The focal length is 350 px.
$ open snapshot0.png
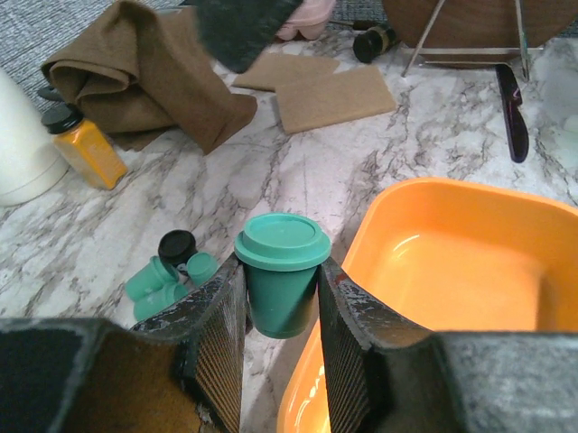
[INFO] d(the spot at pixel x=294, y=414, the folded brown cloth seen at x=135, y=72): 38.8 centimetres.
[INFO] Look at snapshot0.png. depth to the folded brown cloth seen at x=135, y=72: 40.3 centimetres.
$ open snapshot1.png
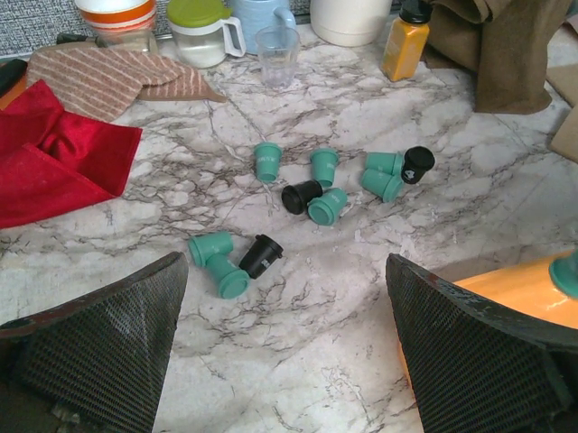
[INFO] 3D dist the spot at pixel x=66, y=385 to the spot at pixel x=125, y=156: 44.1 centimetres.
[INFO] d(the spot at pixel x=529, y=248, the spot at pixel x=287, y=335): 30.1 centimetres.
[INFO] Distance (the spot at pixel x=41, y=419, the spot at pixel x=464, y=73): 66.6 centimetres.
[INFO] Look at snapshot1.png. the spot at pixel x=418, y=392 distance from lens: 11.4 centimetres.
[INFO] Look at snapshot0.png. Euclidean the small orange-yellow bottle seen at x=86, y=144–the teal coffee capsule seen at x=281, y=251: 38.9 centimetres.
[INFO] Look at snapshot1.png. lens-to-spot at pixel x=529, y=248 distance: 40.9 centimetres.
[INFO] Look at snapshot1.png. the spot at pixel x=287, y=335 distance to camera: 35.1 centimetres.
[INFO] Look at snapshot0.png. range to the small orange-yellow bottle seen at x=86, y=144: 41.5 centimetres.
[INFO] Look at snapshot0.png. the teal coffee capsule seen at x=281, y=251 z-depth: 12.2 centimetres.
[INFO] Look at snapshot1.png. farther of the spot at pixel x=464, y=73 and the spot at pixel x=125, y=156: The spot at pixel x=464, y=73.
